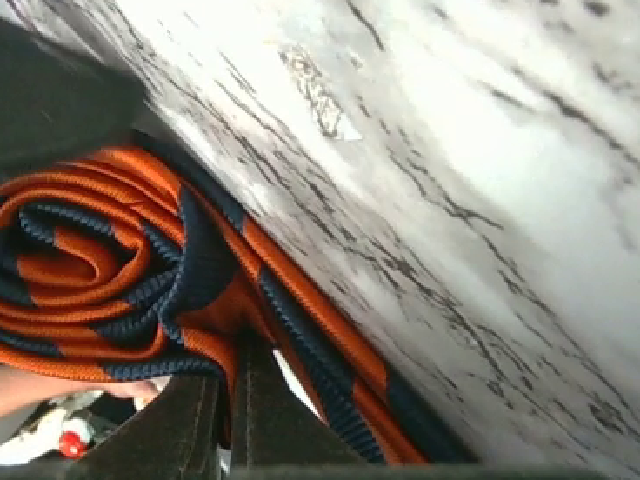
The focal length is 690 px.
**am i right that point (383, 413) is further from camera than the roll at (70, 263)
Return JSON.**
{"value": false}

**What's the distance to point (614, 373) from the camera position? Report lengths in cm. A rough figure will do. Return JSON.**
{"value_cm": 6}

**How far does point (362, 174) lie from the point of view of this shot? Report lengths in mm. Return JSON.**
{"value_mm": 76}

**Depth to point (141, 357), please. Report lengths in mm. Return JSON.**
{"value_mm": 124}

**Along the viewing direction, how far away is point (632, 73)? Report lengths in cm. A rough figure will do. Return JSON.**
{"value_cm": 4}

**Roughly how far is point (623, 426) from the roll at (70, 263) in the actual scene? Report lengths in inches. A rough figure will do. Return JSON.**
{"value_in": 4}

